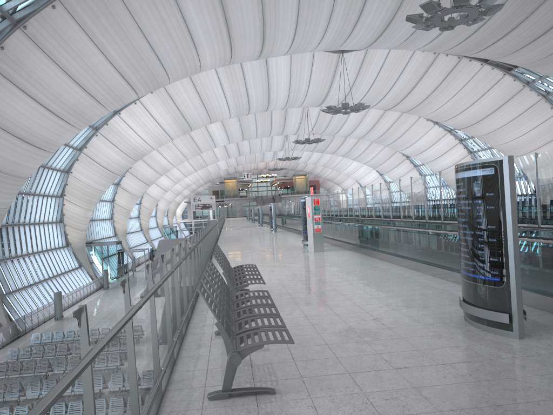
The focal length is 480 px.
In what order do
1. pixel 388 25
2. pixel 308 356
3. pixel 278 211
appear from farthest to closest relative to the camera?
pixel 278 211, pixel 388 25, pixel 308 356

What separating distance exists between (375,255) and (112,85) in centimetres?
1951

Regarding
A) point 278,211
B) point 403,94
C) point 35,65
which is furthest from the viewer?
point 278,211

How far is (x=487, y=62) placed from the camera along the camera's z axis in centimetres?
4131

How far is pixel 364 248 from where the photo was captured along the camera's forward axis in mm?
13944

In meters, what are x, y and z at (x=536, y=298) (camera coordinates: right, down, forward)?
(3.35, 1.16, 6.16)

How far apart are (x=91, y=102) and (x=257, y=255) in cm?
1651

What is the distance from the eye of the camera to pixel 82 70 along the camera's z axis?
79.7ft

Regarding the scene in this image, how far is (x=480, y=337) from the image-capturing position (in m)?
5.04

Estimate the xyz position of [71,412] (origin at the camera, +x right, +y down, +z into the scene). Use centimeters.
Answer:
(-89, 89, 208)

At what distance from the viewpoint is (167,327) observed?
5136mm

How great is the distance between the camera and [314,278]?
996cm

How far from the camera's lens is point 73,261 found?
4326 cm

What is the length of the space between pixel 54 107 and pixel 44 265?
16.9m

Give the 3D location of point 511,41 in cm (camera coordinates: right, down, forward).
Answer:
(1476, -1044, 3012)

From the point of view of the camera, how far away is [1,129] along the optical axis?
79.4ft

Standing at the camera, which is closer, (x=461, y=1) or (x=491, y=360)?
(x=491, y=360)

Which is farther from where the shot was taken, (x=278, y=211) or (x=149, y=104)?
(x=278, y=211)

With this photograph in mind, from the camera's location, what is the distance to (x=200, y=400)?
3790 millimetres

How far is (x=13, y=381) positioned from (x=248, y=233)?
29.7 metres

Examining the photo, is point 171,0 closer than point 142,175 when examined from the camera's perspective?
Yes

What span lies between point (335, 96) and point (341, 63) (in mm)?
5489

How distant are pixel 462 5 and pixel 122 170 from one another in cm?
3518
